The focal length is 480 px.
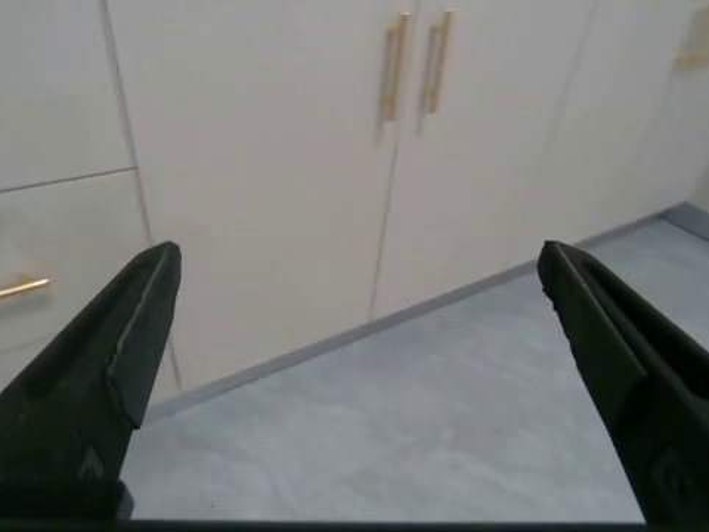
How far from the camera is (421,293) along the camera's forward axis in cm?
117.5

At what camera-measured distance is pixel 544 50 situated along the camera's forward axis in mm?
871

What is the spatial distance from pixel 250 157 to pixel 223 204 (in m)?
0.08

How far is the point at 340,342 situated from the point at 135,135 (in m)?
0.68

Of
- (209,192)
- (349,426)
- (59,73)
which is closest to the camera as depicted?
(59,73)

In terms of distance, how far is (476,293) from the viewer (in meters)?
1.28

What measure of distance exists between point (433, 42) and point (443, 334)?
0.67 metres

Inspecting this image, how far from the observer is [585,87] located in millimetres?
1020

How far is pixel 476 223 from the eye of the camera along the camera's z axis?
111.2 cm

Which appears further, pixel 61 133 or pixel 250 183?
pixel 250 183

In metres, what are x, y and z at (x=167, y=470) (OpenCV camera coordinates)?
(-0.334, 0.365, 0.840)

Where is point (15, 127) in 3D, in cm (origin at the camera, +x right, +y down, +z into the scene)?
(-35.8, -14.6, 48.6)

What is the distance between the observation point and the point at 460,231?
1.10 metres

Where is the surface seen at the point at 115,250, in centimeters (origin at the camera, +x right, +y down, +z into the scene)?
(-32.5, -2.1, 63.7)

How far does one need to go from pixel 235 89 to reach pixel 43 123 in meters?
0.22

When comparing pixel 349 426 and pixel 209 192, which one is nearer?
pixel 209 192

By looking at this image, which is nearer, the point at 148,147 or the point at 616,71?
the point at 148,147

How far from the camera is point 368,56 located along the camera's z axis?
683 millimetres

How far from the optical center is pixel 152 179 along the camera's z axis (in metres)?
0.61

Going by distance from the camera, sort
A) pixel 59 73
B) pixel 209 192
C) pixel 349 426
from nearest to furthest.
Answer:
pixel 59 73 → pixel 209 192 → pixel 349 426

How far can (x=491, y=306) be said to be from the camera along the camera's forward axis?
1244mm

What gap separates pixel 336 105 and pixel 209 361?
513mm

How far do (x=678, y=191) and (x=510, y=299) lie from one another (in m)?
0.87
